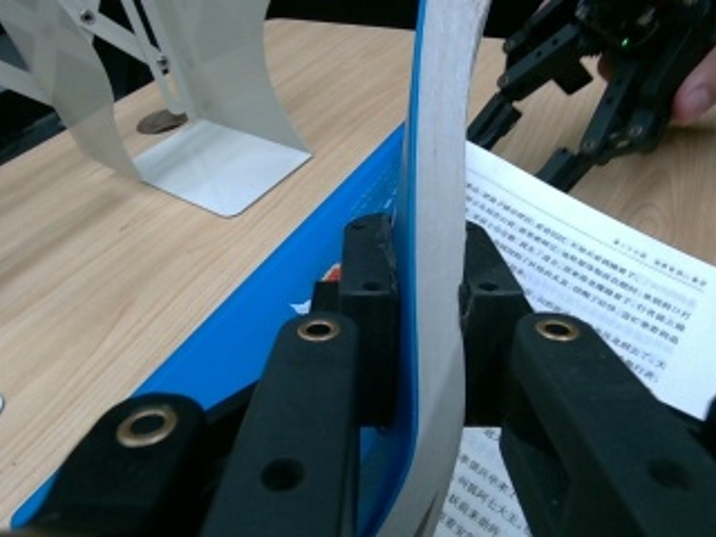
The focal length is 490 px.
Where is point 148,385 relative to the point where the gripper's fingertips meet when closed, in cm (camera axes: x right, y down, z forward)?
(-10.9, 5.1, 11.2)

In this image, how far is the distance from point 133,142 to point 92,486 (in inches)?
16.78

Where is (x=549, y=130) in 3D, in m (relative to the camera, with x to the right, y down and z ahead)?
(0.140, -0.101, 0.350)

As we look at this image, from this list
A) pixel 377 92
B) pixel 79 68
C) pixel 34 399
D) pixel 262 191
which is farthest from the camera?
pixel 377 92

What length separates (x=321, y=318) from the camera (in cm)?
8.1

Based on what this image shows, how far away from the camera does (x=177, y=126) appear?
43.4 cm

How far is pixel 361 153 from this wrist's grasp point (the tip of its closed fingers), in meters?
0.27

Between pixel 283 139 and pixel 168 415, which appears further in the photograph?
pixel 283 139

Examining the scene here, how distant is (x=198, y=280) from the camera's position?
0.29 meters

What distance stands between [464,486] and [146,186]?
30.9 cm

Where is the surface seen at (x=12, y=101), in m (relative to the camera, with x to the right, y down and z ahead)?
(-1.413, -0.683, 2.034)

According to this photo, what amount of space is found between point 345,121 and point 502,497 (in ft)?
1.02

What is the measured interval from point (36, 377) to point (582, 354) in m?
0.27

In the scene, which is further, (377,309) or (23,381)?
(23,381)

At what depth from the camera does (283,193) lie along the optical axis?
33.8cm

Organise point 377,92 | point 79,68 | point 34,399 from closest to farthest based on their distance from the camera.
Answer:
point 34,399 → point 79,68 → point 377,92

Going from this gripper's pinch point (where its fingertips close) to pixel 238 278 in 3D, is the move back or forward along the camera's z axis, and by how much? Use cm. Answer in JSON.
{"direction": "forward", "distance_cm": 17.2}

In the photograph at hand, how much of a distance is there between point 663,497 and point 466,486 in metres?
0.14

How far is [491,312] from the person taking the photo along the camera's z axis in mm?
81

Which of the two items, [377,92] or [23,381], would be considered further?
[377,92]

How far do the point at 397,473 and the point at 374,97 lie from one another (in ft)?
1.27

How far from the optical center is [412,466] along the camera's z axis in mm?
80

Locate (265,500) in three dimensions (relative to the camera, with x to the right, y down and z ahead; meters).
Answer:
(-0.009, 0.023, 0.049)

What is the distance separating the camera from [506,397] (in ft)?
0.27

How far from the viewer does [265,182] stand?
0.35m

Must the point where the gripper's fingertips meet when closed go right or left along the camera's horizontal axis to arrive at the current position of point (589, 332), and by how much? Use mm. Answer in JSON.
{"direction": "right", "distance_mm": 22}

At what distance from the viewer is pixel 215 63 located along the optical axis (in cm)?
37.0
